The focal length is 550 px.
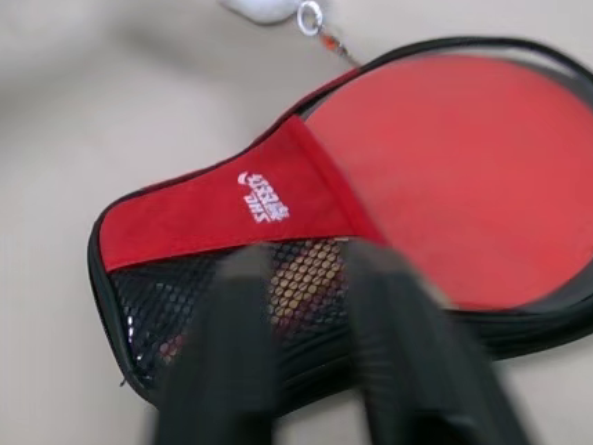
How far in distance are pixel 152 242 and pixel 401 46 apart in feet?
0.615

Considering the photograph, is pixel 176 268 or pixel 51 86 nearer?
pixel 176 268

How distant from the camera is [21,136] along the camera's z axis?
0.303m

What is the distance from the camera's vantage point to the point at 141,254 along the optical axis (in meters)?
0.239

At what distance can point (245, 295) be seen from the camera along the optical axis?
0.079 metres

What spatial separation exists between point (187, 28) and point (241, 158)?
5.25 inches

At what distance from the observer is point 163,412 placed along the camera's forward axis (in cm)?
6.6

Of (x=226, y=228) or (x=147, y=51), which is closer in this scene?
(x=226, y=228)

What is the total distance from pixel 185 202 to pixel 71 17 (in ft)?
0.640

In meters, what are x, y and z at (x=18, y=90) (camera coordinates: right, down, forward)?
(-0.173, -0.082, 0.323)

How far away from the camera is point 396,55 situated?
31.8cm

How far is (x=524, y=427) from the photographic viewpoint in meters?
0.067

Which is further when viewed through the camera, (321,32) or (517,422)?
(321,32)

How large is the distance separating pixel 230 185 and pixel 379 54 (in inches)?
5.59

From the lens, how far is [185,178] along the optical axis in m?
0.268

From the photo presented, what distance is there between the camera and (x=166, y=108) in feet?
1.033

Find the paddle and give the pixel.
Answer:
(304,277)

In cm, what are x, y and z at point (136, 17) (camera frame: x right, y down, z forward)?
(-10.9, -14.0, 36.0)
